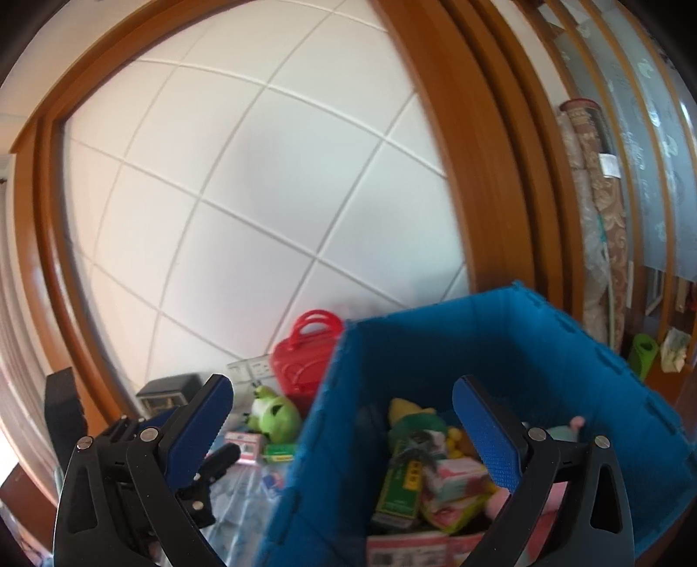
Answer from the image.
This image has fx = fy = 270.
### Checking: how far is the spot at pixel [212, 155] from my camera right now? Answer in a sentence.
The range from the camera to the spot at pixel [212, 155] is 68.1 cm.

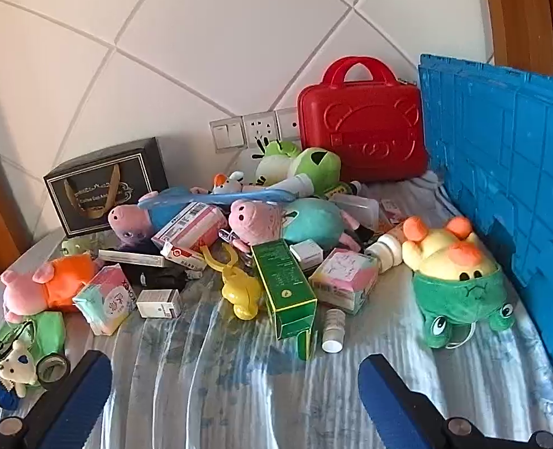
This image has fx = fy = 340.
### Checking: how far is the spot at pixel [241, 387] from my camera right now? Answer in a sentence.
The range from the camera to the spot at pixel [241, 387] is 35.3 cm.

